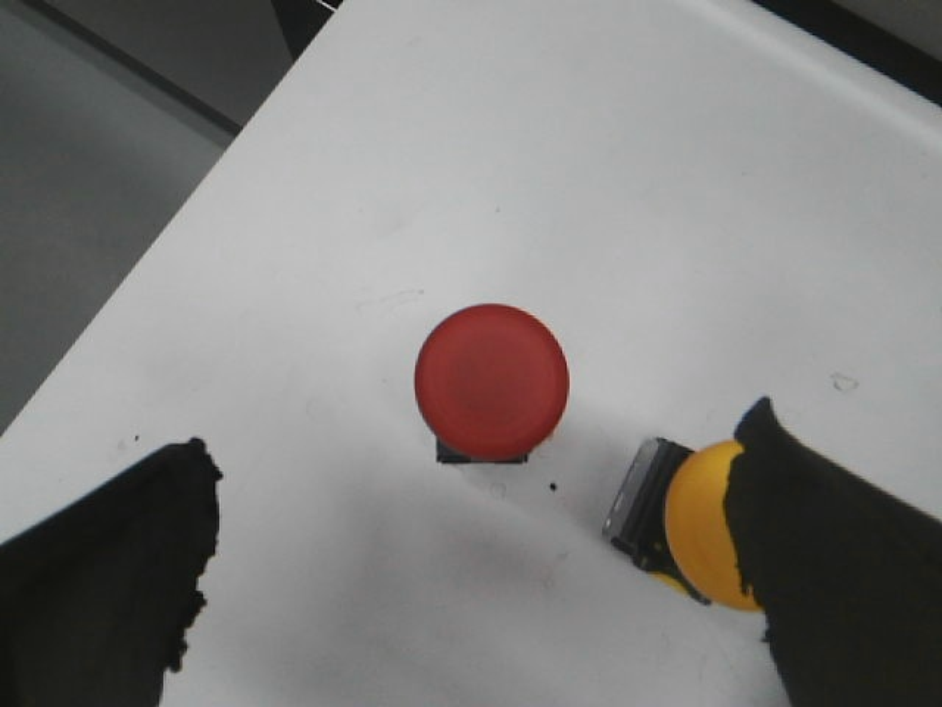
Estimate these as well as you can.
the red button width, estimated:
0.037 m.
